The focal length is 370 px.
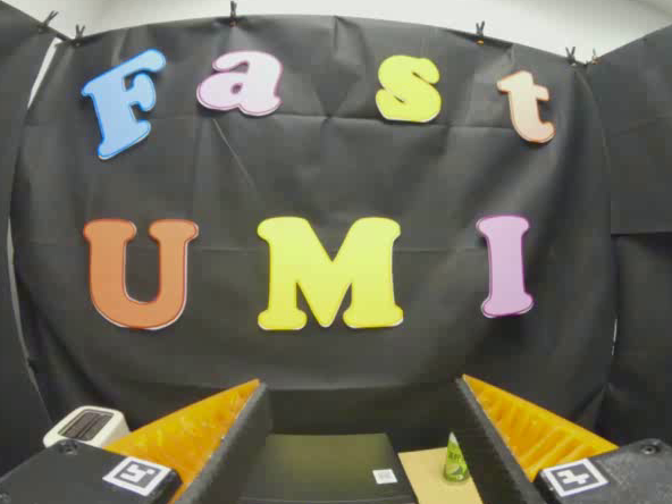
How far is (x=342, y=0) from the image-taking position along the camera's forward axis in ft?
3.21

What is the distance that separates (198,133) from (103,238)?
0.40m

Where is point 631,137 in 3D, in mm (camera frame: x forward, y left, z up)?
(846, -963, 430)

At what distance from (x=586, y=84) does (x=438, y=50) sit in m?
0.61

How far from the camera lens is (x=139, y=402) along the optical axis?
0.76 meters

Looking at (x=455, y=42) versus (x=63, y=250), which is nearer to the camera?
(x=63, y=250)

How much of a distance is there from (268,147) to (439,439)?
1.01m

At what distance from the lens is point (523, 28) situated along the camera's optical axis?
3.429ft

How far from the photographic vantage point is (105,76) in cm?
81.5

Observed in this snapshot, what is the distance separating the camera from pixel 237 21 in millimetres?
905

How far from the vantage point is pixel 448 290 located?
0.89 m

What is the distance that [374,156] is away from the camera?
3.024 ft

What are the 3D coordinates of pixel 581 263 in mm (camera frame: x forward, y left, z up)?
(929, -742, -47)

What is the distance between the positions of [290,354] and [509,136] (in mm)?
934

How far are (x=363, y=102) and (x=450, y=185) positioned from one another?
356mm

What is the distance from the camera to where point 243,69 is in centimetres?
90.2

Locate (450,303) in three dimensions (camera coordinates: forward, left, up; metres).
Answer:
(0.890, -0.288, -0.152)

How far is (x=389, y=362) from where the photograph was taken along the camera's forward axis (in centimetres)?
85.8

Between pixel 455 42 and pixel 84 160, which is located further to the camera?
pixel 455 42

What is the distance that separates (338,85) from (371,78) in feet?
0.34
